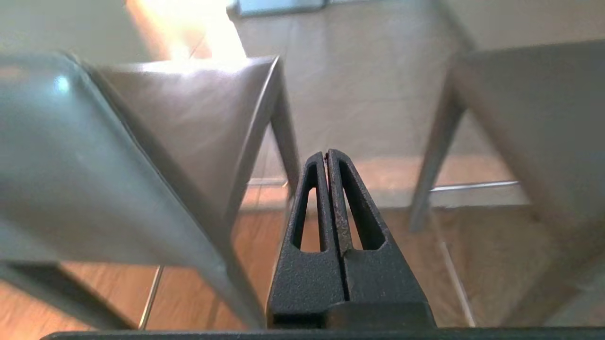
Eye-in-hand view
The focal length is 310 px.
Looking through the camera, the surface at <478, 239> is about 919 millimetres away.
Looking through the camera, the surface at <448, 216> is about 982 millimetres away.
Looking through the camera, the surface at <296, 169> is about 819 millimetres away.
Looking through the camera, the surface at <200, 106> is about 523 millimetres away.
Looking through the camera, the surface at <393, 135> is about 1278 millimetres away.
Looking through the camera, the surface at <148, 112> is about 529 millimetres away.
